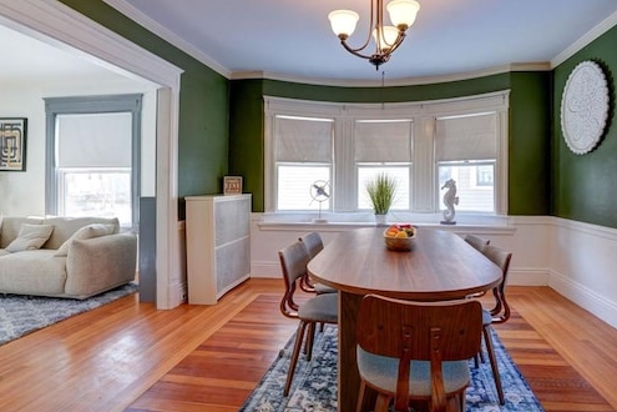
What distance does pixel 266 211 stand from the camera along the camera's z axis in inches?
187

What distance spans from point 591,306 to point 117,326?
160 inches

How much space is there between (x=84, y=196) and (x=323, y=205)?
3113 mm

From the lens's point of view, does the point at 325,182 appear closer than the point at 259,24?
No

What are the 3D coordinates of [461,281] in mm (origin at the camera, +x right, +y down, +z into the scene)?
(631, 308, 1531)

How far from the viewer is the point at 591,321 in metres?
3.04

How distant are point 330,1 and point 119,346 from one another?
2.91 m

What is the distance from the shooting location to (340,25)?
210 cm

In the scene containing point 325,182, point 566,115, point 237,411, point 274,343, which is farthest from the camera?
point 325,182

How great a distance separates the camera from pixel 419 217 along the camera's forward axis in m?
4.74

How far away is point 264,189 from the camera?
15.5 ft

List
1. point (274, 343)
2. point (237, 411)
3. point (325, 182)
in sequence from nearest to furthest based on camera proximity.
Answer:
point (237, 411), point (274, 343), point (325, 182)

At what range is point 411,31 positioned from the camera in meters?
3.19

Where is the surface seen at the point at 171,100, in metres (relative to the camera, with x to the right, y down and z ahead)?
(-1.24, -0.97, 3.60)

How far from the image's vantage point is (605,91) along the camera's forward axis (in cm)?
292

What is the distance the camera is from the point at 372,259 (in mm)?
2007

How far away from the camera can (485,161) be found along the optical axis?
4292 mm

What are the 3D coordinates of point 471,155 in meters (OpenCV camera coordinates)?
(1.96, -0.61, 4.39)

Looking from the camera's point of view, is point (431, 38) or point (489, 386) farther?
point (431, 38)

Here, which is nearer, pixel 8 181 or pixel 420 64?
pixel 420 64

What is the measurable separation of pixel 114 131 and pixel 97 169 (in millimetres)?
525

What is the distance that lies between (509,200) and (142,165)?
4.44 m

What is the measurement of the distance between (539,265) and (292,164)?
3.12 m
